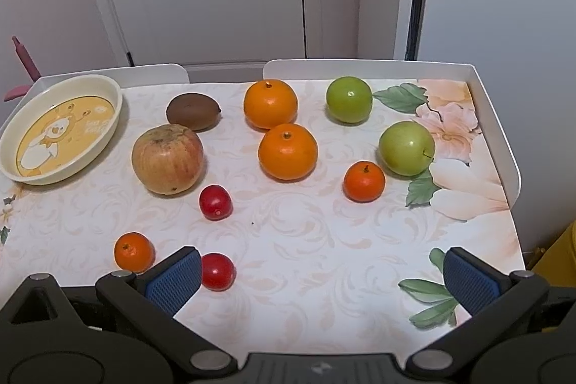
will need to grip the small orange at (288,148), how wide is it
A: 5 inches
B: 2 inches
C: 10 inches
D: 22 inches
B: 2 inches
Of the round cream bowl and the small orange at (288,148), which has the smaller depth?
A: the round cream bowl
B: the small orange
B: the small orange
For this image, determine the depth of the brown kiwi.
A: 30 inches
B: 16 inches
B: 16 inches
